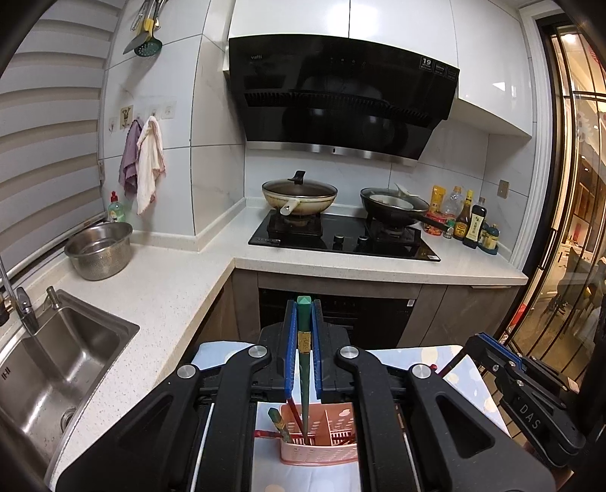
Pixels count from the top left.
Query: I'd like to know which is nearer the camera: the surface at (360, 417) or the surface at (357, 282). Reply in plain English.
Result: The surface at (360, 417) is the nearer one.
Query: Could you figure out which of the surface at (495, 186) and the surface at (342, 274) is farther away? Reply in plain English.
Result: My answer is the surface at (495, 186).
Query: From the camera, how far is the surface at (149, 75)? Roughly is fine. Reply in plain English.
Result: Somewhere near 50 cm.
